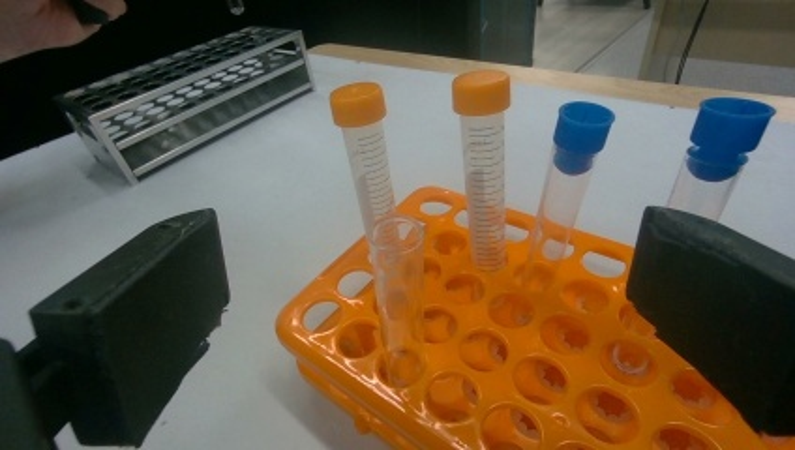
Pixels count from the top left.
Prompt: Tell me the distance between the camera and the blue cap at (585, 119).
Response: around 0.126 metres

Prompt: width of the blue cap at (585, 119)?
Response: around 0.014 metres

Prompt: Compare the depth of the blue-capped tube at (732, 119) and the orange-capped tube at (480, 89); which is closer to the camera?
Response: the blue-capped tube

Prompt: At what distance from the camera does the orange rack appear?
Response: around 0.147 metres

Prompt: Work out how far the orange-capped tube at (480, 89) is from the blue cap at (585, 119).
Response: around 0.036 metres

